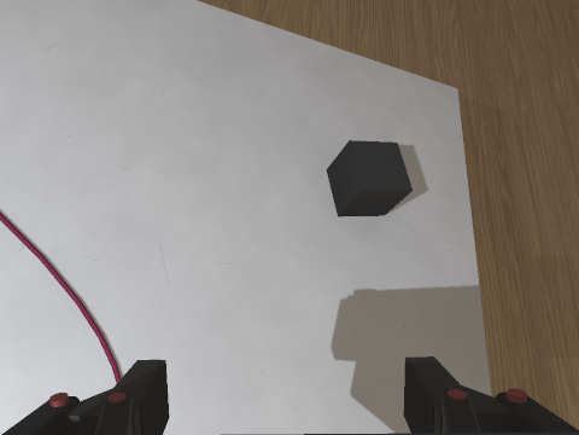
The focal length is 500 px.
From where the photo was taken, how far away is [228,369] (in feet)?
1.16

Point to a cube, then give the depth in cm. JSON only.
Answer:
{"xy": [368, 179], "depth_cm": 41.2}

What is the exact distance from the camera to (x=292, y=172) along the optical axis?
1.475 feet

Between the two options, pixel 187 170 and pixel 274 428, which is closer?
pixel 274 428

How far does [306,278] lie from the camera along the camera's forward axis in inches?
16.02

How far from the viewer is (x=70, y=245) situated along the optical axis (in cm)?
35.2

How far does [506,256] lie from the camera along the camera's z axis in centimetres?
155.5

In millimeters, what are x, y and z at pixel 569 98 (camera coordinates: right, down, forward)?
(1127, -477, 2061)

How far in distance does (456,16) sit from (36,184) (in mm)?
2050

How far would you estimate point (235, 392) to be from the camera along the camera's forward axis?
34.8 centimetres

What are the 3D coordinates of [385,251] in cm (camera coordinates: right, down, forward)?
(8.4, 3.1, 44.6)

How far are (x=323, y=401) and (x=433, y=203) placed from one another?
0.23 metres

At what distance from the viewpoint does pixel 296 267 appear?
1.338 feet

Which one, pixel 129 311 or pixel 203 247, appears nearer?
pixel 129 311

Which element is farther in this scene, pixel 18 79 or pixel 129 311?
pixel 18 79

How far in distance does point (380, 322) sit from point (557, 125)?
1.86 m

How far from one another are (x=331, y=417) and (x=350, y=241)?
14.6 cm

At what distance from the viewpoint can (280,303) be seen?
38.9cm
